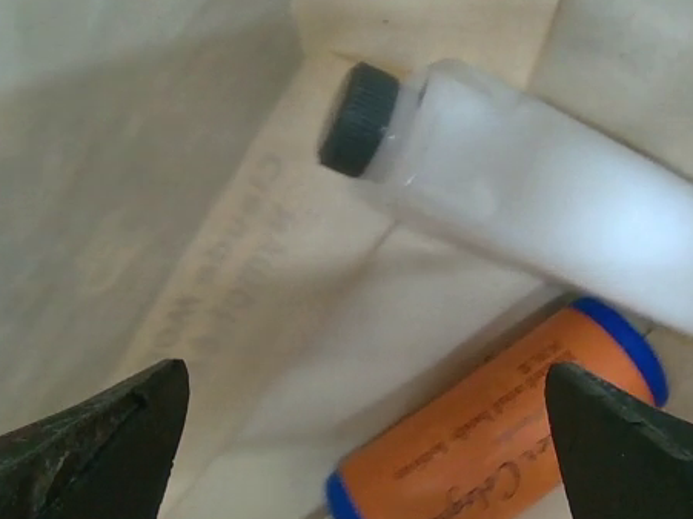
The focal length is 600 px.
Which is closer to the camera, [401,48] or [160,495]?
[160,495]

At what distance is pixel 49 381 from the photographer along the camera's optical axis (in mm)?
244

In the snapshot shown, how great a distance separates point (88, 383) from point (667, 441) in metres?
0.220

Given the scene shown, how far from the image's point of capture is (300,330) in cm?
25.5

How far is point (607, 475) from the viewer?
0.354ft

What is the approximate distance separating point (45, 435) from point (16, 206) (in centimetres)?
16.6

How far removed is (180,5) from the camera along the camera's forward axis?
23.4 cm

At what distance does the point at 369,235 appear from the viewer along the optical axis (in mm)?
254

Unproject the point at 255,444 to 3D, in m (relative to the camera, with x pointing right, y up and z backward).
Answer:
(-0.039, -0.080, -0.258)

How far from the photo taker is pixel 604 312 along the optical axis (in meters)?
0.226

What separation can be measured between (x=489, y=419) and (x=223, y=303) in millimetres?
115

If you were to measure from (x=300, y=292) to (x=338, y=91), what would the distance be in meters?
0.082

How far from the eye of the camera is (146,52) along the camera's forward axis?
23.5cm

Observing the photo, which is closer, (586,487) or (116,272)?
(586,487)

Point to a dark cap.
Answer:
[361,120]

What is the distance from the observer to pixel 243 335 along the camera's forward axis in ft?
0.826

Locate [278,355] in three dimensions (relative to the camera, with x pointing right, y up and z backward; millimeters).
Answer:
(-28, -41, -255)

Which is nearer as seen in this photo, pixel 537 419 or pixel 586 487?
pixel 586 487
